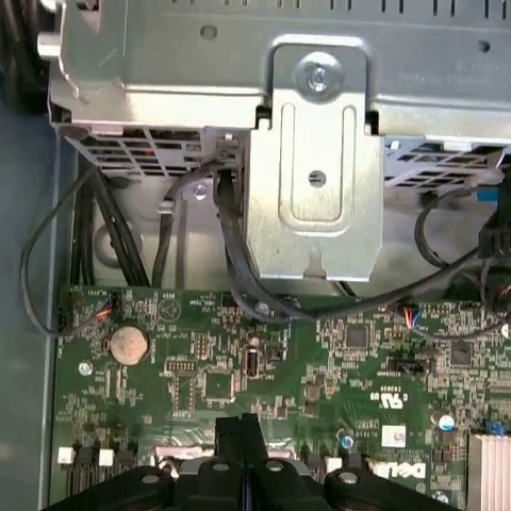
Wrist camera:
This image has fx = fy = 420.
Can I get the width of the coin battery? I need it in cm. Digits only.
2.0

Length of the straight line joining the coin battery @ (129, 341) and the metal drive cage @ (312, 160)? I need it in cm. Digits only.
13.3

Which is nearest the camera out of the metal drive cage and the coin battery?
metal drive cage

